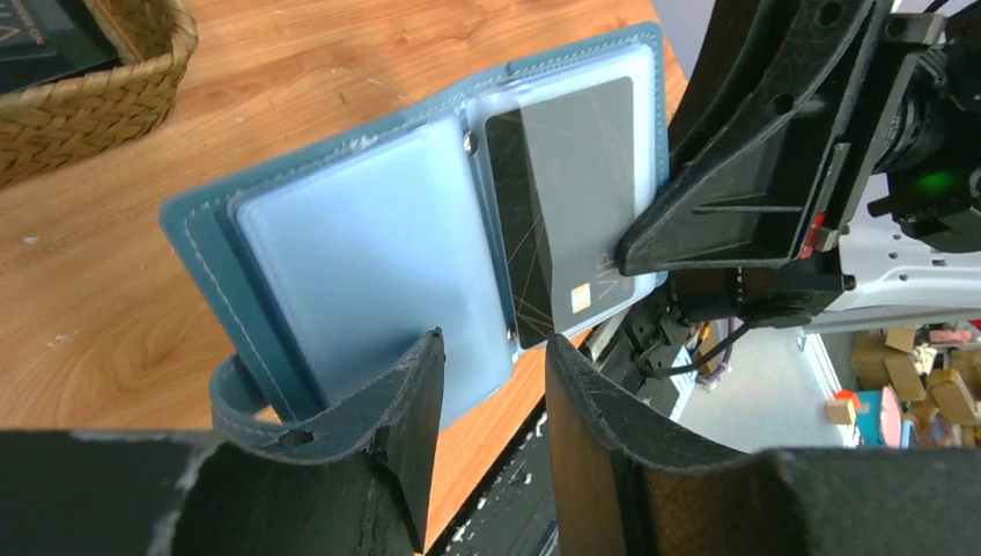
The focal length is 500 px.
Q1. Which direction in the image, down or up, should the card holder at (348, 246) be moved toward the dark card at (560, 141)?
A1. up

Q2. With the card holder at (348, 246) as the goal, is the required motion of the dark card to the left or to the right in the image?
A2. left

